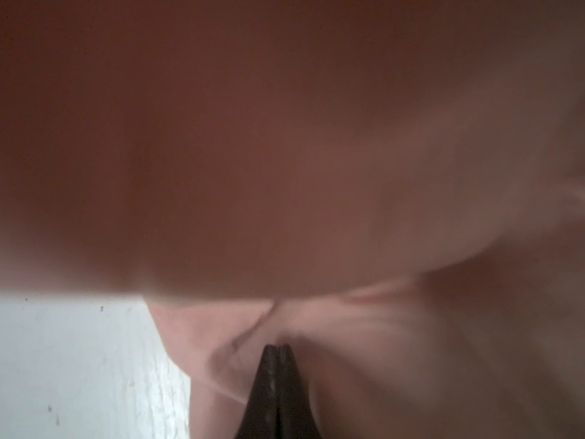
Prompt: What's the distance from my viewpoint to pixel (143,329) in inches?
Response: roughly 4.7 inches

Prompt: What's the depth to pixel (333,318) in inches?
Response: roughly 4.7 inches

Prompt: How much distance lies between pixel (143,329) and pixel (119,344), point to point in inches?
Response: roughly 0.5 inches

